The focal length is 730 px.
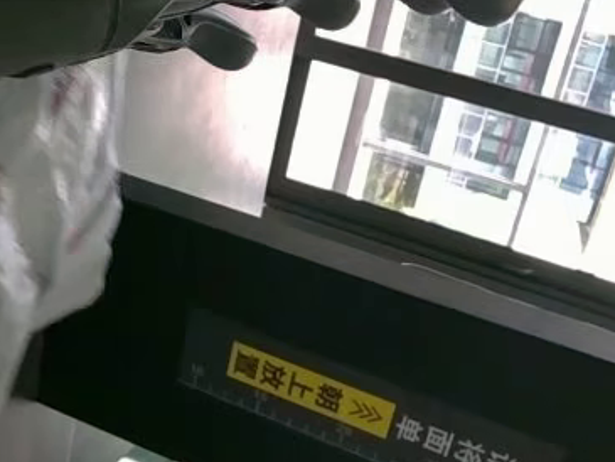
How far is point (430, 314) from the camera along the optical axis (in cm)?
33.2

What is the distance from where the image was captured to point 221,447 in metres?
0.385

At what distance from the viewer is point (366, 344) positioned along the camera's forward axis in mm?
345

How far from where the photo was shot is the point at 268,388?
367mm

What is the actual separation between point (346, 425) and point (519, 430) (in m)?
0.083

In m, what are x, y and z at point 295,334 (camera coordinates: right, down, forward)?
(-0.005, 0.050, 0.356)

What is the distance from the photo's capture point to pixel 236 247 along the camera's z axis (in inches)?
14.04

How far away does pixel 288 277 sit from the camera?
0.350m

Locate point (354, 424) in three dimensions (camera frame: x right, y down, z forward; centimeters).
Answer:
(2.3, 9.3, 35.6)

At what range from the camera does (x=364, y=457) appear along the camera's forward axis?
359 millimetres

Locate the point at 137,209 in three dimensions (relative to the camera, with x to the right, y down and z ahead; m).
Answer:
(-0.085, -0.011, 0.369)

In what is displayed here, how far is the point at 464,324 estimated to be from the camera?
1.073ft

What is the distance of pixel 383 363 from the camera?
344 mm
